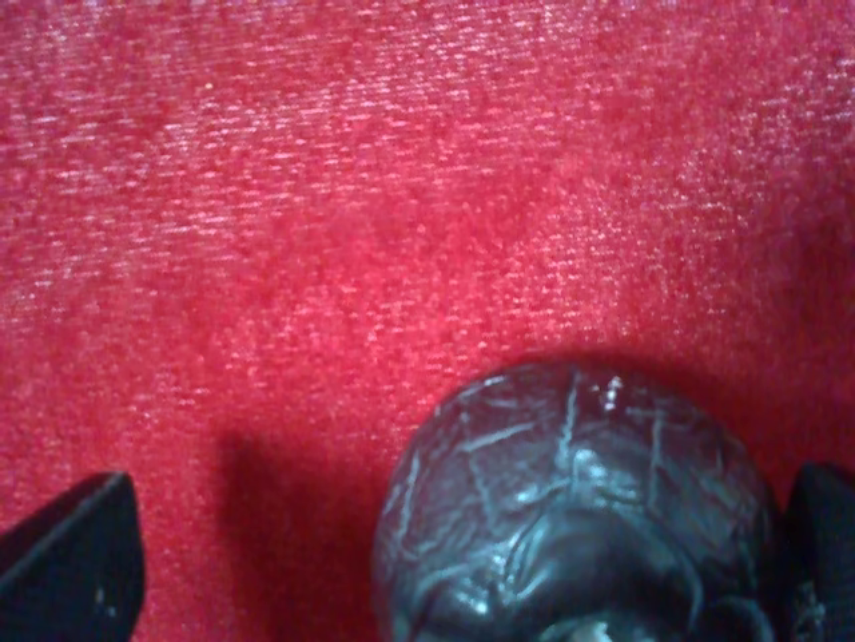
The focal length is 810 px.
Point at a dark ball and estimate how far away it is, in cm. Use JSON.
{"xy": [575, 523], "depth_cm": 10.0}
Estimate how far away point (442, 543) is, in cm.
10.7
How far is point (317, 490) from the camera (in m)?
0.153
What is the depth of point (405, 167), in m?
0.140
